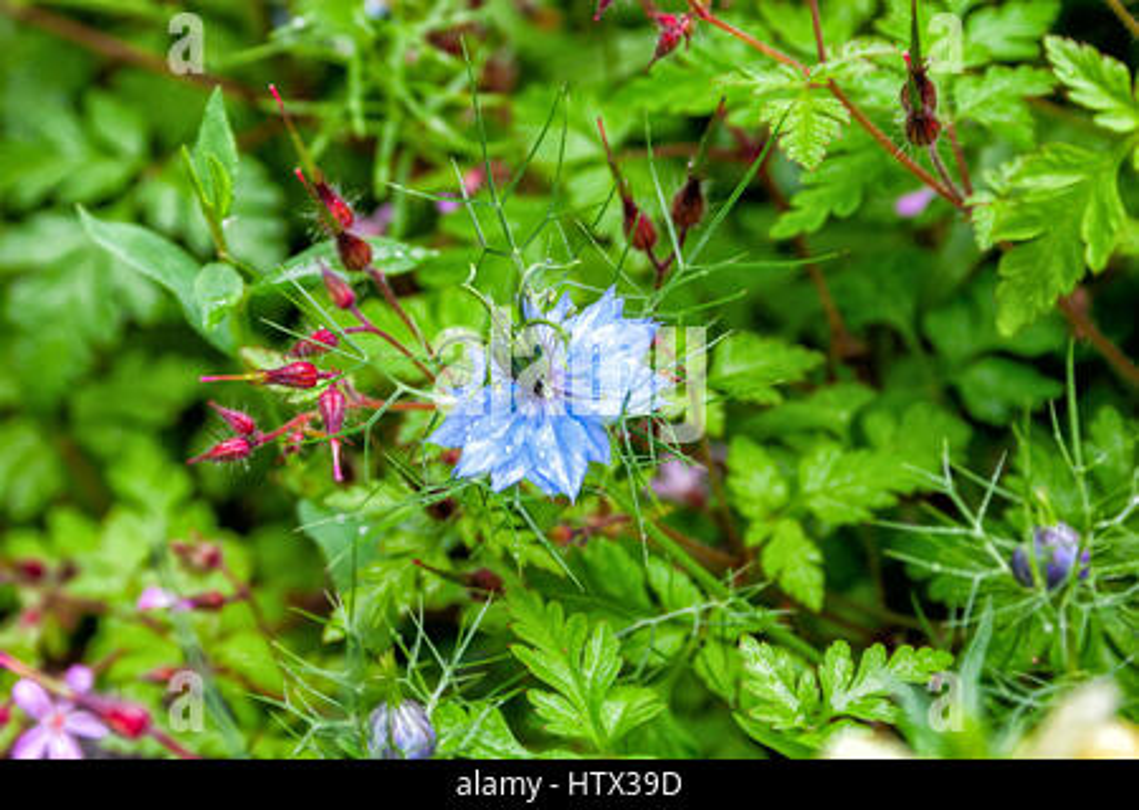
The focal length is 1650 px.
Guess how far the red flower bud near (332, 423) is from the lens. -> Looks like 232 mm.
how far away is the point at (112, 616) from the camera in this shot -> The depth is 337 mm.
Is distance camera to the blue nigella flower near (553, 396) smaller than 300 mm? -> yes
